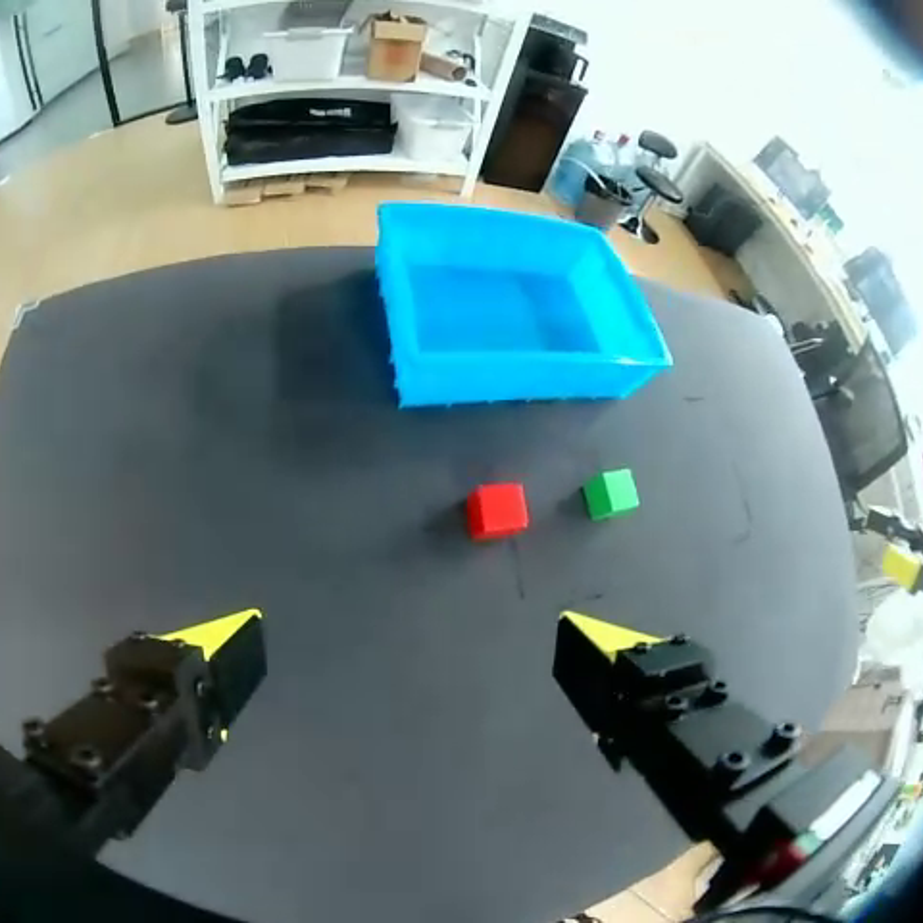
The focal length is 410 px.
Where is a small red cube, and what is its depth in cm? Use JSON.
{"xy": [495, 504], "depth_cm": 25.4}
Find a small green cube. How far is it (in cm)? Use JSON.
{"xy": [610, 495], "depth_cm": 27.0}
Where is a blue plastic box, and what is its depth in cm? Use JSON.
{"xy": [512, 306], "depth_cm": 35.0}
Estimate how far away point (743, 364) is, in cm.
41.3
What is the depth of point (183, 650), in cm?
7.5
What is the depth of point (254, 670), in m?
0.102
